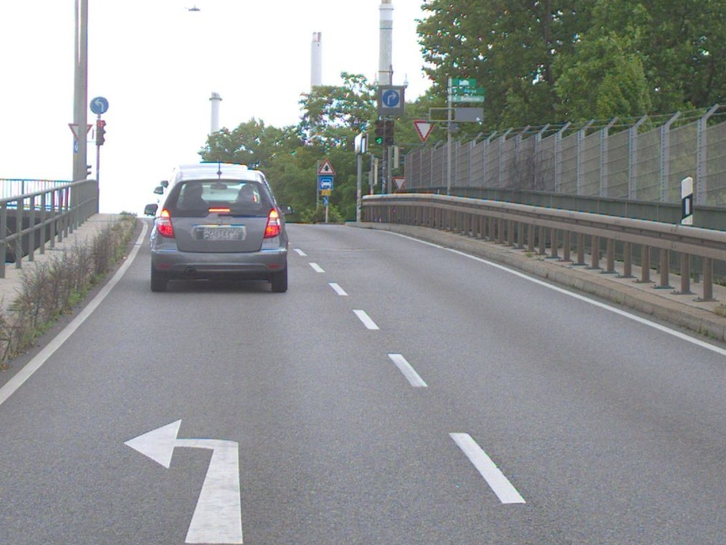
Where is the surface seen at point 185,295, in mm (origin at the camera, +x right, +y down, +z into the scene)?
(-2221, 286, 29429)

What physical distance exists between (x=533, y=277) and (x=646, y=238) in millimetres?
3685

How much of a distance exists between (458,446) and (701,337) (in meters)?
9.63

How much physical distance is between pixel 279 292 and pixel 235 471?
17221 mm

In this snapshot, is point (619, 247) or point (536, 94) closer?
point (619, 247)

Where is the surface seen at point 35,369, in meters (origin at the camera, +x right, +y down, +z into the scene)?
(-2.64, 0.78, 18.93)

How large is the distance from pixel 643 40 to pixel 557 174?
9.98 m

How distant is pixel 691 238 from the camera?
28.4 meters

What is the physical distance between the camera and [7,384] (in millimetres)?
17219

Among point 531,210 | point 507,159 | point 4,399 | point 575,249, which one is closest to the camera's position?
point 4,399

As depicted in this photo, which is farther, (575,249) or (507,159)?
(507,159)

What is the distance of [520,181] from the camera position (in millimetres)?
51583

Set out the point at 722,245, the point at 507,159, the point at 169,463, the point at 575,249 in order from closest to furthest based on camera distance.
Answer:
the point at 169,463, the point at 722,245, the point at 575,249, the point at 507,159

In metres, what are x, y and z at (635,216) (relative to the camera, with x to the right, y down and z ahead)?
(4.22, -0.86, 36.42)

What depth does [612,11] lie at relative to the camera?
5962 centimetres

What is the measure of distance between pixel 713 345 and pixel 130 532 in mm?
12577

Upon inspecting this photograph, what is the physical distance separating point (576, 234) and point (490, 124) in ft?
83.6

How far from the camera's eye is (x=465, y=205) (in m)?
53.3

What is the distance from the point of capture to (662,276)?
3037cm

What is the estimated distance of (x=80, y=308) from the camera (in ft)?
81.1

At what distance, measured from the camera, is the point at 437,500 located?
11693 millimetres

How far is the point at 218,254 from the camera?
29509 millimetres

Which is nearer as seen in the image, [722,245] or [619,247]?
[722,245]
